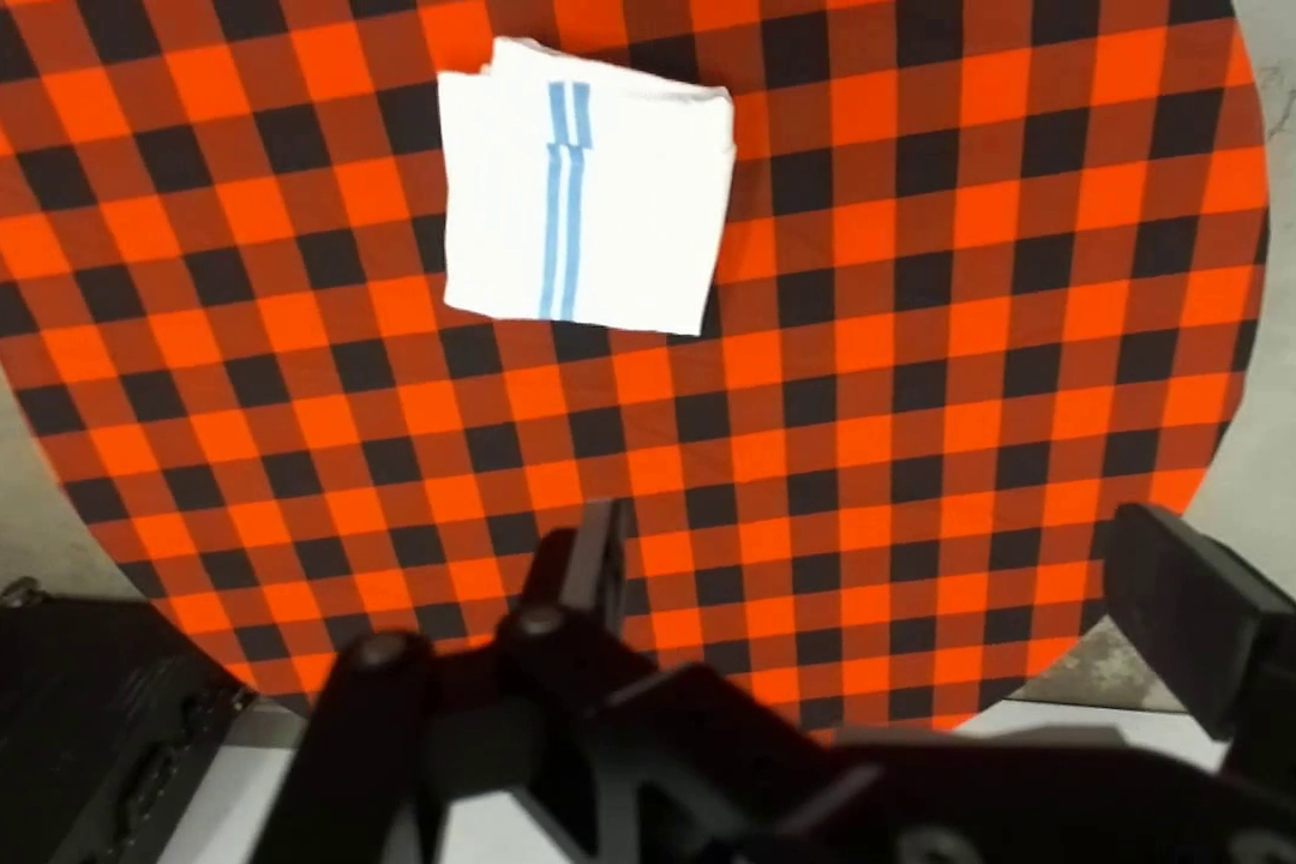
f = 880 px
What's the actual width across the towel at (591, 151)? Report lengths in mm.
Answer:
172 millimeters
